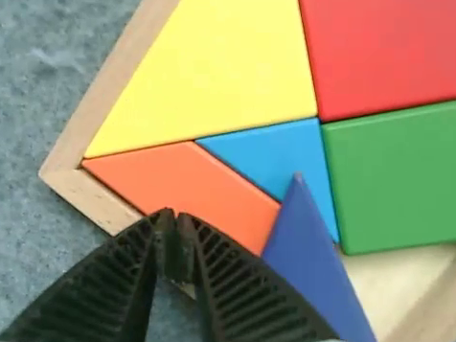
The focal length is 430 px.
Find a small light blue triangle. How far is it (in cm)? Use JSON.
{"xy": [276, 154], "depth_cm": 11.6}
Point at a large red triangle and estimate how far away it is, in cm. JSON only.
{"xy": [386, 5], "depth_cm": 10.9}
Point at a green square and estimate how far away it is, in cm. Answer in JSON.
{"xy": [400, 173], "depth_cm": 11.1}
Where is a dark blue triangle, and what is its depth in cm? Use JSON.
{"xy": [309, 256], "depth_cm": 10.8}
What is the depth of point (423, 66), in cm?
10.8
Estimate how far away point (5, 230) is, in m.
0.145
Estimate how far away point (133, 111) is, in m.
0.124
